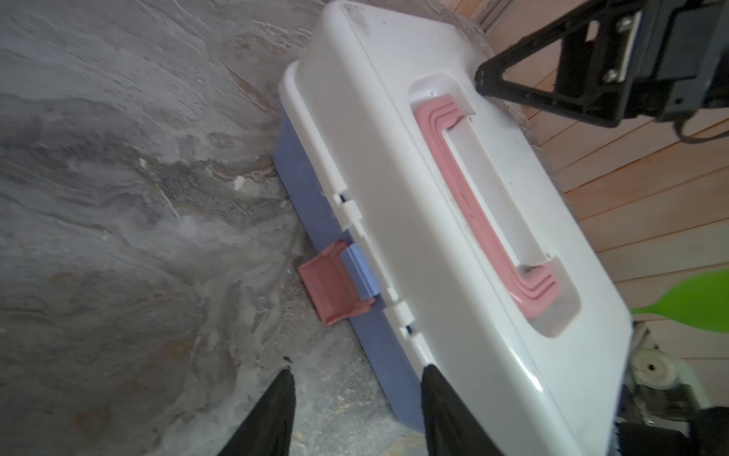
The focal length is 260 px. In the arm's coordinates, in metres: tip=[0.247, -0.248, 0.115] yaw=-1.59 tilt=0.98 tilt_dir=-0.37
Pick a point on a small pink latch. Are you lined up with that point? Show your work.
Small pink latch: pixel (335, 292)
Going straight down, the gripper lands at: (286, 373)
Error right in the picture ≈ 0.023 m
Error up in the picture ≈ 0.048 m
Picture right, in the arm's axes = (cos(yaw), sin(yaw)) = (cos(-1.59), sin(-1.59)) = (-0.019, -1.000)
Picture up, in the arm's axes = (-sin(yaw), cos(yaw)) = (1.000, -0.019)
Move = error right × picture right + error up × picture up = 0.023 × (-0.019, -1.000) + 0.048 × (1.000, -0.019) = (0.048, -0.024) m
Target = tip + move = (0.247, -0.248) + (0.048, -0.024) = (0.295, -0.272) m
Length of the move = √(0.048² + (-0.024)²) = 0.054 m
Lined up (within 0.02 m)? 0.054 ≥ 0.02, so no
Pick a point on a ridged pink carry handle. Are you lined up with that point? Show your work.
Ridged pink carry handle: pixel (473, 205)
Going straight down, the gripper lands at: (286, 373)
Error right in the picture ≈ 0.062 m
Error up in the picture ≈ 0.077 m
Picture right, in the arm's axes = (cos(yaw), sin(yaw)) = (cos(-1.59), sin(-1.59)) = (-0.019, -1.000)
Picture up, in the arm's axes = (-sin(yaw), cos(yaw)) = (1.000, -0.019)
Move = error right × picture right + error up × picture up = 0.062 × (-0.019, -1.000) + 0.077 × (1.000, -0.019) = (0.076, -0.063) m
Target = tip + move = (0.247, -0.248) + (0.076, -0.063) = (0.323, -0.311) m
Length of the move = √(0.076² + (-0.063)²) = 0.099 m
Lined up (within 0.02 m)? 0.099 ≥ 0.02, so no
